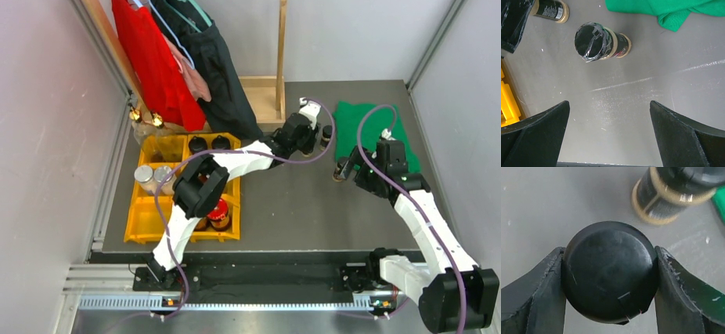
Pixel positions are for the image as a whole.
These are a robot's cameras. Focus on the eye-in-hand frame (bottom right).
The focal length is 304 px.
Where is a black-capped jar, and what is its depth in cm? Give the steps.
Position in the image: (609, 274)
Opposite edges: (609, 221), (609, 323)
Size in the image = 323 - 221 = 102 px
Real size ≈ 4.3 cm
Distance = focal length * real size / size in the image = 304 * 4.3 / 102 = 12.8 cm
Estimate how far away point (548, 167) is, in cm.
23.8
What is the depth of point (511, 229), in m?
0.226
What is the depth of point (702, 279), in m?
0.230
